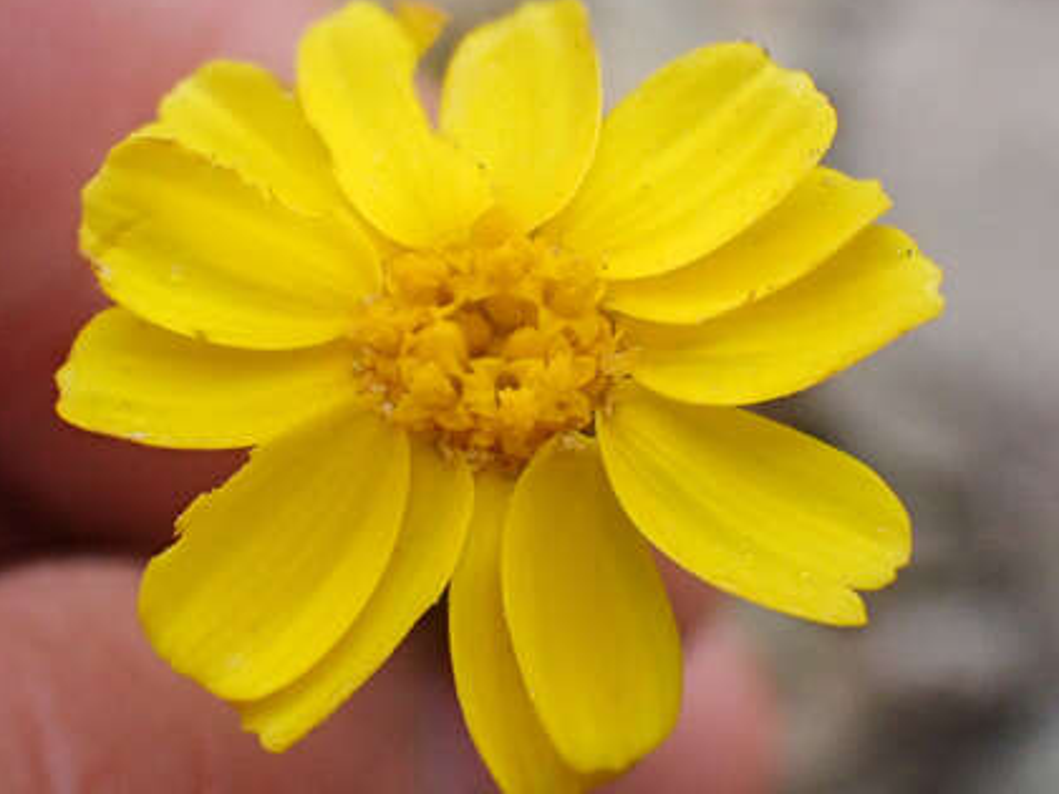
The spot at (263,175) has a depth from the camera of 2.6 inches.
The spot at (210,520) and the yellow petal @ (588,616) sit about 0.5 inches from each other.
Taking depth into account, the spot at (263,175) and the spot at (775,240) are 0.6 inches apart.
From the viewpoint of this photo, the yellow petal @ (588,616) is 2.5 inches away.
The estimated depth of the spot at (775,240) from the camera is 2.5 inches.
